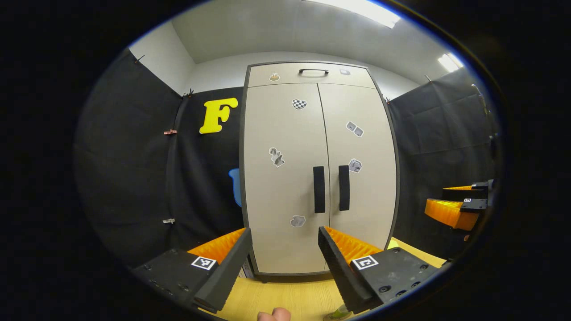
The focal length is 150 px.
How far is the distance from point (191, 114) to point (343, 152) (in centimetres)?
106.2

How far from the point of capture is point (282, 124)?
39.3cm

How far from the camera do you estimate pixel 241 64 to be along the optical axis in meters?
1.030

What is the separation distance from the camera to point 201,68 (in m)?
0.960

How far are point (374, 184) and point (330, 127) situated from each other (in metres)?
0.238

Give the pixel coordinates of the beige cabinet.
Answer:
(285, 178)

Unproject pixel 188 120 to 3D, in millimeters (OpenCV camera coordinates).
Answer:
(-710, -359, 835)

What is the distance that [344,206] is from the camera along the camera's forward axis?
0.306 meters

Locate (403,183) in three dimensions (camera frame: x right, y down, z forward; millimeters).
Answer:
(946, 190, 837)

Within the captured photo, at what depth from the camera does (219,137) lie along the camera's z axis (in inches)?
34.65

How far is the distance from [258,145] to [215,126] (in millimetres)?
681

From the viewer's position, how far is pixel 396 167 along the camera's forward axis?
0.358m

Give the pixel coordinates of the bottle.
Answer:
(337, 314)

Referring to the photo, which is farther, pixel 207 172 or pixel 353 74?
pixel 207 172

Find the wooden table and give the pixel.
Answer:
(285,297)

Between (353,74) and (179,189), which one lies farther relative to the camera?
(179,189)

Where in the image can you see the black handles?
[318,189]

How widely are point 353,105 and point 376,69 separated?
138.0 centimetres

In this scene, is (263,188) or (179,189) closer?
(263,188)

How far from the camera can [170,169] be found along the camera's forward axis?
0.702 m

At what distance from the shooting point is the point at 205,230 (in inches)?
28.35
